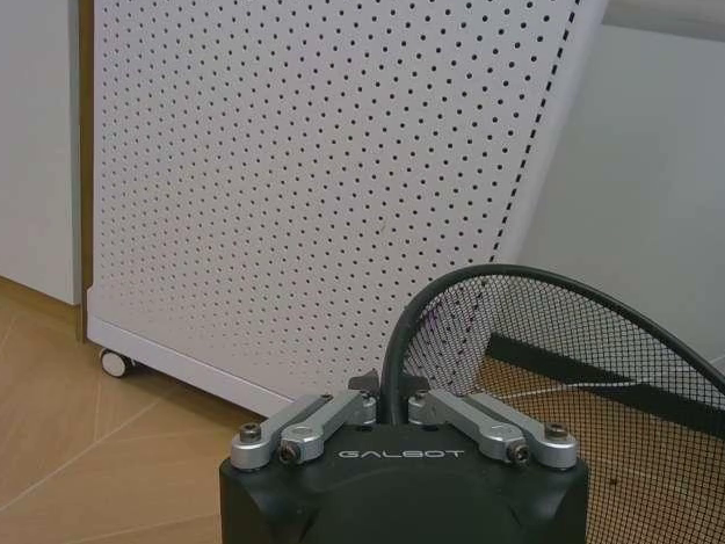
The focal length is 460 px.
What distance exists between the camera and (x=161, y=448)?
1.978 feet

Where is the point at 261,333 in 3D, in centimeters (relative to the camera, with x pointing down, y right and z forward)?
(7.8, -12.8, 58.2)

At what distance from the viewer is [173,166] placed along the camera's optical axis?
0.56 m

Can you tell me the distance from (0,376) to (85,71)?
45.3cm

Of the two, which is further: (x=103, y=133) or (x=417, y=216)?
(x=103, y=133)

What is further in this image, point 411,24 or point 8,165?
point 8,165

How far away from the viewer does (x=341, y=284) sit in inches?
20.69

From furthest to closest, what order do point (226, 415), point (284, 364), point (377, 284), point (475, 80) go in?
point (226, 415) → point (284, 364) → point (377, 284) → point (475, 80)

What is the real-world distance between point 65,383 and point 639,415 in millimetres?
1061

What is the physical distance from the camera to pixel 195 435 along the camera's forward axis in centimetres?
63.7

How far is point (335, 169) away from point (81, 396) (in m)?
0.51

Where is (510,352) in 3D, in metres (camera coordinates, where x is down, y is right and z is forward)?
(0.180, 0.333, 1.021)

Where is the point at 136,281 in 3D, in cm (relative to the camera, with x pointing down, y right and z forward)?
(1.3, -31.3, 63.3)

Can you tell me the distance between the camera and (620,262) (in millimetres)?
907

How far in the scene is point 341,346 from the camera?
1.795 ft

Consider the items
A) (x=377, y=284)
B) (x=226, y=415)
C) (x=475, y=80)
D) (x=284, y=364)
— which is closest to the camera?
(x=475, y=80)

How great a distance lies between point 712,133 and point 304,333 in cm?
79.7

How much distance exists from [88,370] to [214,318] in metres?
0.28

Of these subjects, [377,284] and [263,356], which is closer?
[377,284]

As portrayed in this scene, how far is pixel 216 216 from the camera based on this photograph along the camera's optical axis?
55.9 centimetres

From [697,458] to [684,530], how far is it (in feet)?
0.77

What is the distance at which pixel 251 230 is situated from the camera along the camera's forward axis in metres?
0.55

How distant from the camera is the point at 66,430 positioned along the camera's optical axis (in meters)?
0.59
